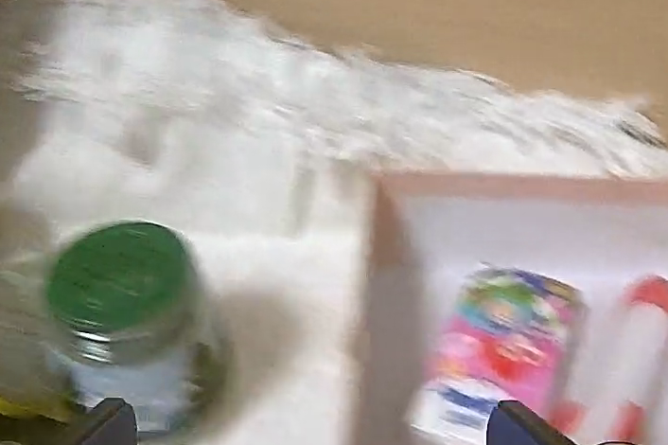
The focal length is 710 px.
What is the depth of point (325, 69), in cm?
38.0
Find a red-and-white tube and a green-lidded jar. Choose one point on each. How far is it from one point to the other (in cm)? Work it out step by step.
Red-and-white tube: at (642, 352), depth ~ 31.2 cm
Green-lidded jar: at (131, 333), depth ~ 26.4 cm
Difference across the image ~ 22.8 cm
Depth difference = 31.2 - 26.4 = 4.8 cm
Distance = sqrt(difference across the image**2 + depth difference**2) = sqrt(22.8**2 + 4.8**2) = 23.3 cm
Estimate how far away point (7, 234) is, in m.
0.412
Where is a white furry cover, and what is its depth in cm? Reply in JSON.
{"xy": [245, 114], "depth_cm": 38.6}
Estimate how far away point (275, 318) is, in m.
0.372
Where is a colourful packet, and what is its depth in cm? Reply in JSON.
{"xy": [496, 352], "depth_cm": 31.0}
